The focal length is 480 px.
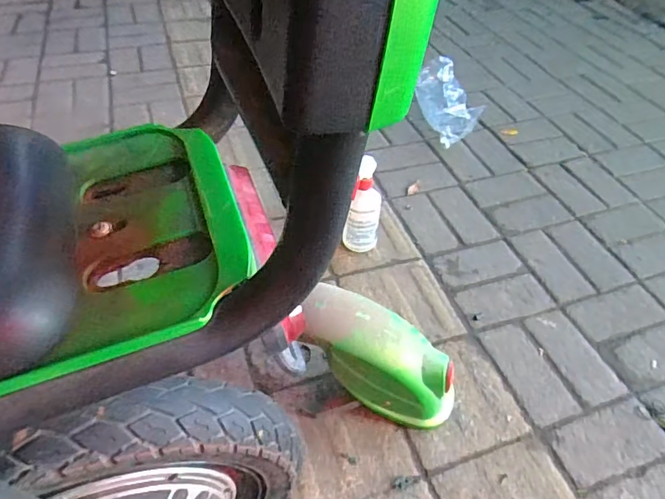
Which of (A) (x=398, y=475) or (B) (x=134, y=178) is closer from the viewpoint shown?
(B) (x=134, y=178)

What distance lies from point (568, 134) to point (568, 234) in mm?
412

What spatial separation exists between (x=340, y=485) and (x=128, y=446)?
1.429 feet

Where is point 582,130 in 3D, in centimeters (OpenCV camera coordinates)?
(71.5, -34.0, 136.1)

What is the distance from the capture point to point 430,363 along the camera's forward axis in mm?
675

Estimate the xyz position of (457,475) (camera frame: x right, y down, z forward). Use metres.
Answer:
(0.185, 0.333, 0.707)

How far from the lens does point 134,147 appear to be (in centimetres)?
26.5

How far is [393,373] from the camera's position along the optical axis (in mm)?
650

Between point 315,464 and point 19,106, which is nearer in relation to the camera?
point 315,464

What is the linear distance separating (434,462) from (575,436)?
0.24 metres

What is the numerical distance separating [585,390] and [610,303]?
228 mm

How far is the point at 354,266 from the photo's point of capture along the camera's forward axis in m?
0.98

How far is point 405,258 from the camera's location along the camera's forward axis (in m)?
1.01

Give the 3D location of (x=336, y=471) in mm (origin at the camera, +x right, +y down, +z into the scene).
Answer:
(5, 323, 701)

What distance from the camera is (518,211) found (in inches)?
44.62

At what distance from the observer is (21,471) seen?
0.31 m

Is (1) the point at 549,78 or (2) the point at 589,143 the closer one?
(2) the point at 589,143

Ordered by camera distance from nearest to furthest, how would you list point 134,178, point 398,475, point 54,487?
1. point 134,178
2. point 54,487
3. point 398,475

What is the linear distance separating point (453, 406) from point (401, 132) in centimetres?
79.7

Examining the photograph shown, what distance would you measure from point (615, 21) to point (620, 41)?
209 millimetres

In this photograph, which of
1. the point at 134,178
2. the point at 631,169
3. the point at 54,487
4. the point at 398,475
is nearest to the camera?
the point at 134,178

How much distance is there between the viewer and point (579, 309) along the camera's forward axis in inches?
37.21

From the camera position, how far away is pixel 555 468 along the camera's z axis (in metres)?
0.72
